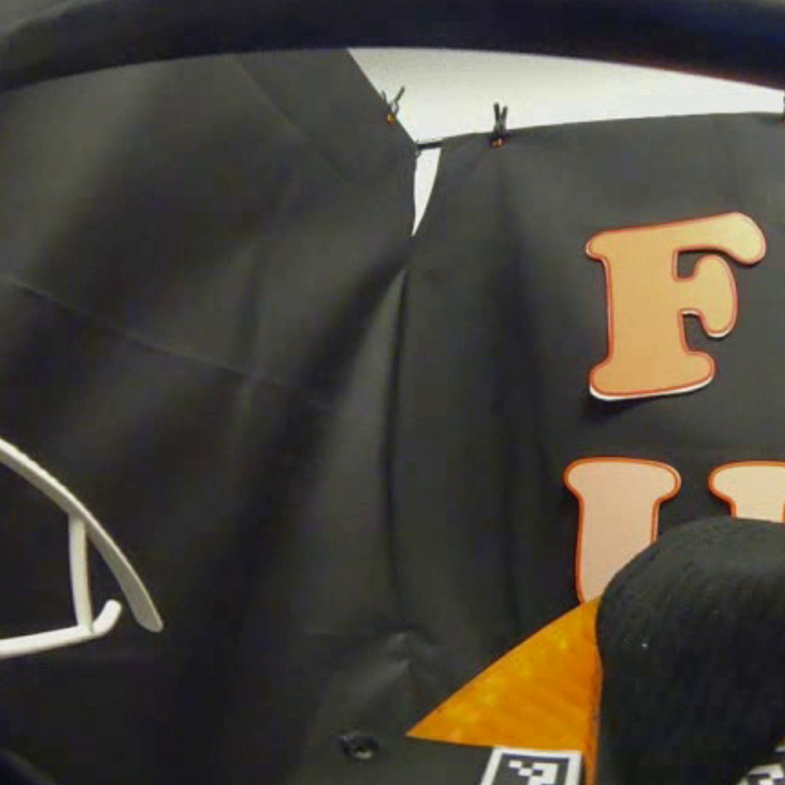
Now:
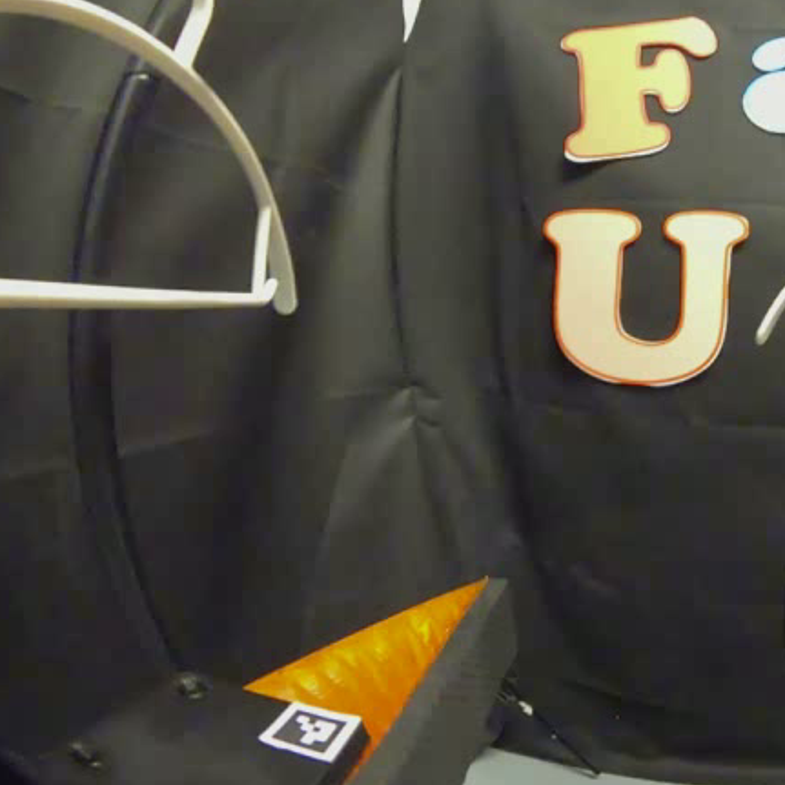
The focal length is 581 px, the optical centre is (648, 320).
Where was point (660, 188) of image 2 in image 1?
[703, 432]
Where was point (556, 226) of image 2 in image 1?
[579, 476]
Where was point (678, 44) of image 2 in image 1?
[721, 248]
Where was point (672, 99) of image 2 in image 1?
[716, 319]
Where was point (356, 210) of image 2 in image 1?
[345, 432]
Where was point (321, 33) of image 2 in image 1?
[312, 216]
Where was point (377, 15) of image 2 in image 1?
[382, 199]
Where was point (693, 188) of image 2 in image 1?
[743, 432]
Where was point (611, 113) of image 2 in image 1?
[643, 339]
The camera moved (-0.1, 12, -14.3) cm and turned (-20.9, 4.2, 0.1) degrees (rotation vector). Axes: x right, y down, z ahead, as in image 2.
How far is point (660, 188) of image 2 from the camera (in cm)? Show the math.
In image 1: (703, 432)
Lens distortion: too large to triangulate
Depth by eye ≈ 93.1 cm
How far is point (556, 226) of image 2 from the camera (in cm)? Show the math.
In image 1: (579, 476)
Lens distortion: too large to triangulate
Depth by eye ≈ 94.5 cm
